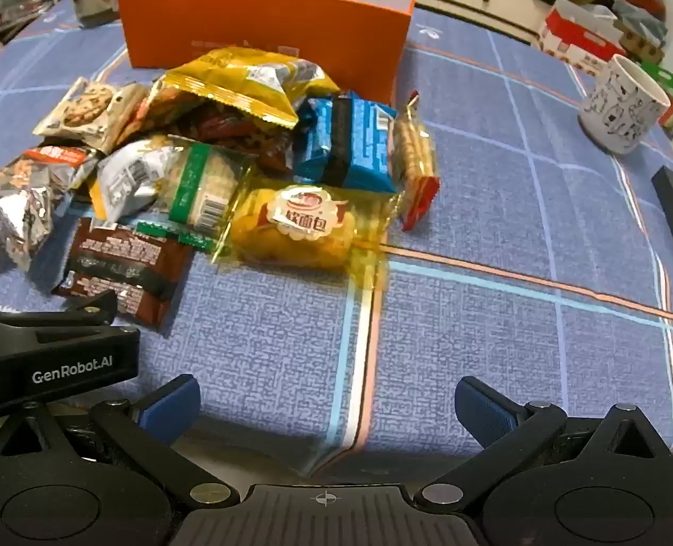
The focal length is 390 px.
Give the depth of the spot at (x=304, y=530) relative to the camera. 47 millimeters
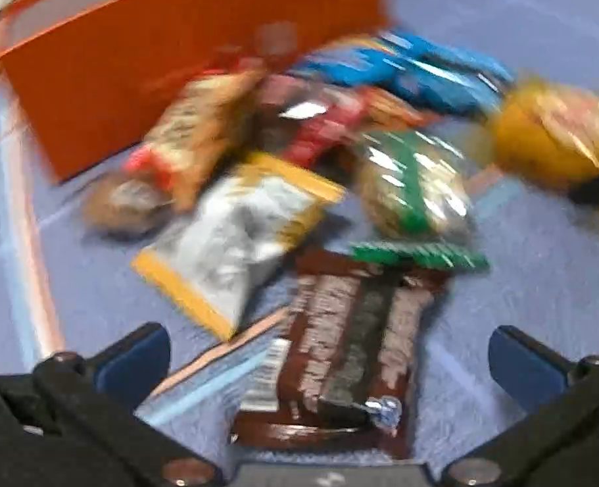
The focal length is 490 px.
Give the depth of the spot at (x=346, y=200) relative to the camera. 247 millimeters
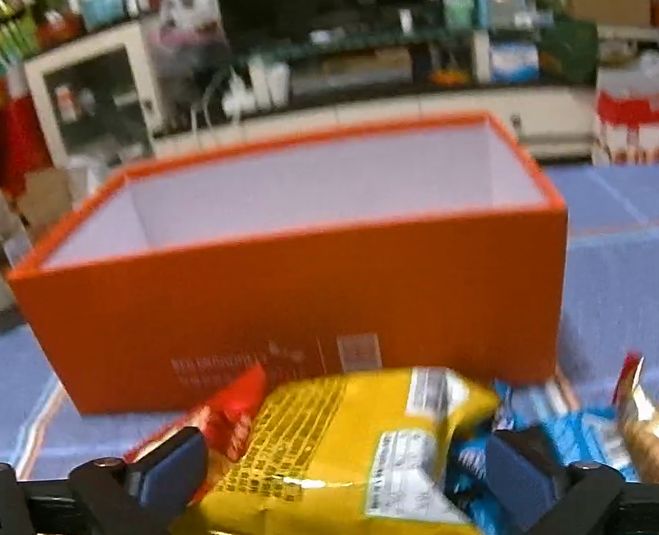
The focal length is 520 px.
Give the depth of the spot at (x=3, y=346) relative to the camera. 388 millimeters
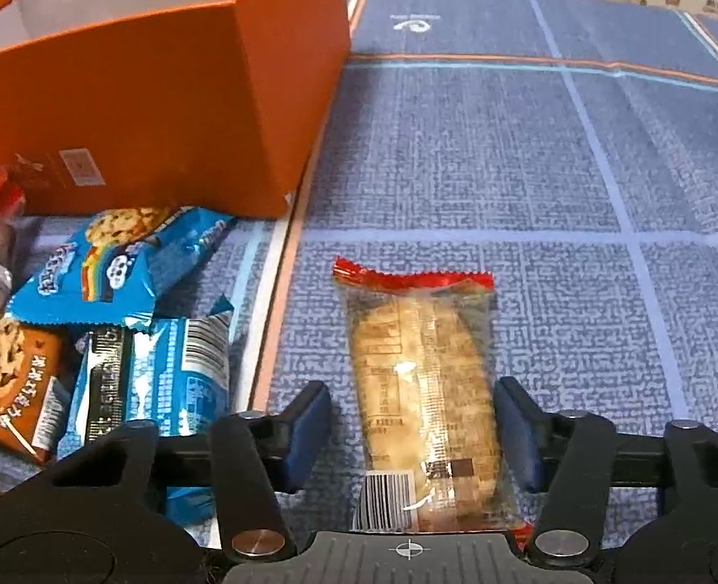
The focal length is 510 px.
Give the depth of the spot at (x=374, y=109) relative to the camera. 276 millimeters
